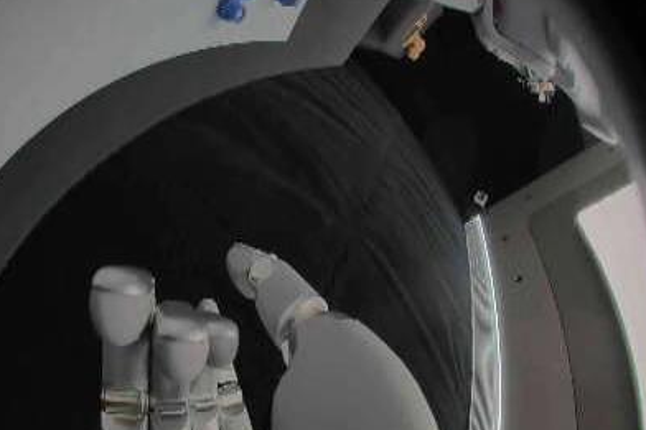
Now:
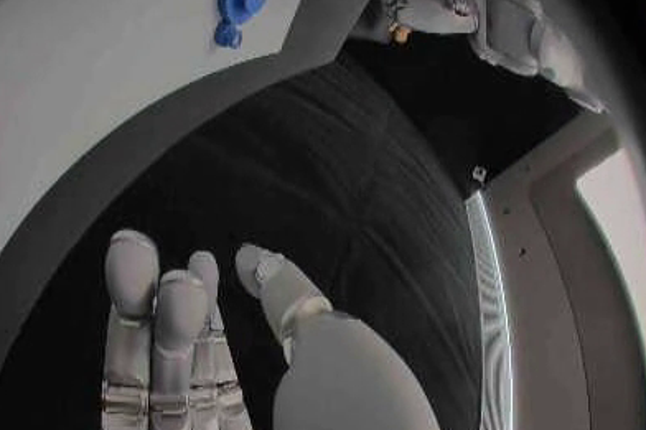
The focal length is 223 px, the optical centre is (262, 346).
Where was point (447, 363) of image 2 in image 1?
[438, 381]
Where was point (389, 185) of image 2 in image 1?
[390, 198]
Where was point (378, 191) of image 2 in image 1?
[378, 203]
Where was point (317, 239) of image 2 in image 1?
[313, 242]
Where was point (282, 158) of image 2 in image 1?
[284, 159]
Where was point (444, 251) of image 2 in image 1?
[441, 270]
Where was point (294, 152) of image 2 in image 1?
[296, 154]
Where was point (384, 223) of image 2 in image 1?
[383, 234]
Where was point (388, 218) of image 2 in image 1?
[386, 230]
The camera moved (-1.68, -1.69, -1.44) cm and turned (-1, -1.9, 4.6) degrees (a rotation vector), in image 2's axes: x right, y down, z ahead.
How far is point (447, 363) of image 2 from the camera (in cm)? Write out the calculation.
Match in image 1: (438, 381)
Lens distortion: too large to triangulate
Depth ≈ 105.7 cm
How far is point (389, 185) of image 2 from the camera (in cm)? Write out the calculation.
Match in image 1: (390, 198)
Lens distortion: too large to triangulate
Depth ≈ 103.8 cm
